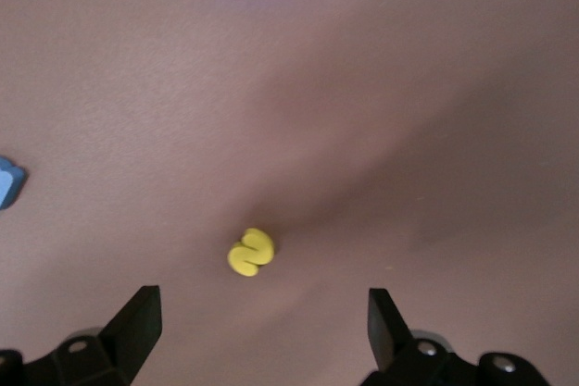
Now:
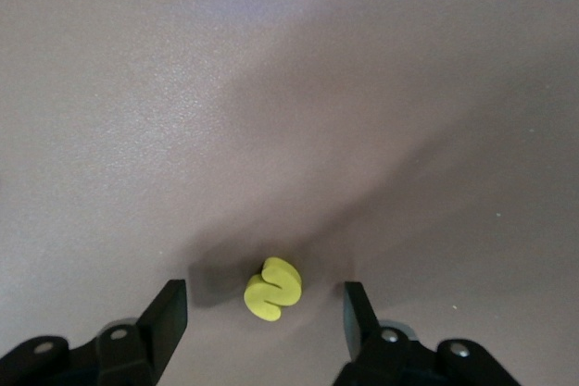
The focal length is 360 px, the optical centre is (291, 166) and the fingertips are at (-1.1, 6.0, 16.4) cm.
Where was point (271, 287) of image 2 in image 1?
[249, 250]
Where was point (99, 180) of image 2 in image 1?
[116, 167]
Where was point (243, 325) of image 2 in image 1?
[226, 280]
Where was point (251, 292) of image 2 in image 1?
[233, 255]
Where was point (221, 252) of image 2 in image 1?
[211, 224]
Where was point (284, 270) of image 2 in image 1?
[260, 237]
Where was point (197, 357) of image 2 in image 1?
[190, 307]
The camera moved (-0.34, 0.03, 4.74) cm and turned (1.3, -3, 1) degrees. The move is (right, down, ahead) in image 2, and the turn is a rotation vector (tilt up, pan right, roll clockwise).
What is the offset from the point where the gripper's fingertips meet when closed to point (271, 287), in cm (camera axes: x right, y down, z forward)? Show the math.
Match in image 1: (249, 250)
Lens distortion: small
With the camera's turn undone = (249, 250) rotated by (-1.3, 3, -1) degrees = (269, 259)
Shift in y = 259 - 287 = -28 px
Pixels from centre = 259 - 166 = 93 px
Depth = (focal length × move down - pixels from centre × move ahead) / shift = (360 × 0.03 - 93 × 4.74) / (-28) = (10.8 - 440.82) / (-28) = -430.02 / (-28) = 15.4 cm
Right of the camera = (x - centre x) × depth / focal length = (271 - 291) × 15.4 / 360 = -0.9 cm
Down from the camera = (y - centre y) × depth / focal length = (287 - 166) × 15.4 / 360 = 5.2 cm
From the fingertips = (right, down, depth) - fingertips = (-0.9, 5.2, 15.4) - (-1.1, 6.0, 16.4) = (0.2, -0.8, -1.0) cm
Between the fingers? yes
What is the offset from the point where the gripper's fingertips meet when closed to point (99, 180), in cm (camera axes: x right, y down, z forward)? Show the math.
Match in image 1: (116, 167)
Lens distortion: small
With the camera's turn undone = (116, 167) rotated by (-1.3, 3, -1) degrees = (139, 178)
Shift in x = 139 - 99 = 40 px
Pixels from centre = 139 - 291 = -152 px
Depth = (focal length × move right - pixels from centre × move ahead) / shift = (360 × (-0.34) - (-152) × 4.74) / 40 = (-122.4 - (-720.48)) / 40 = 598.08 / 40 = 15.0 cm
Right of the camera = (x - centre x) × depth / focal length = (99 - 291) × 15.0 / 360 = -8.0 cm
Down from the camera = (y - centre y) × depth / focal length = (180 - 166) × 15.0 / 360 = 0.6 cm
From the fingertips = (right, down, depth) - fingertips = (-8.0, 0.6, 15.0) - (-1.1, 6.0, 16.4) = (-6.9, -5.4, -1.4) cm
Between the fingers? no
